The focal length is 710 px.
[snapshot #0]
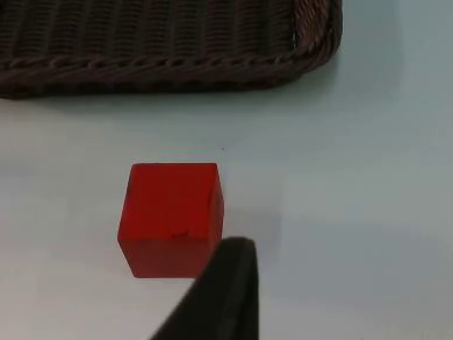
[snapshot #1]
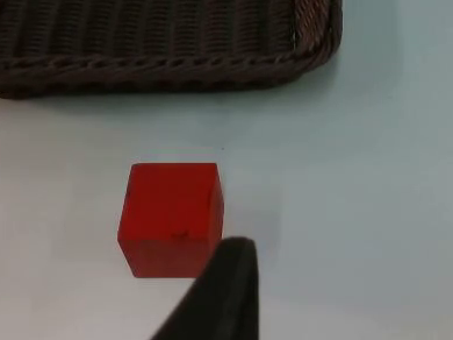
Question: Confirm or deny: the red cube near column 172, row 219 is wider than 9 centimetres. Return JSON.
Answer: {"answer": false}

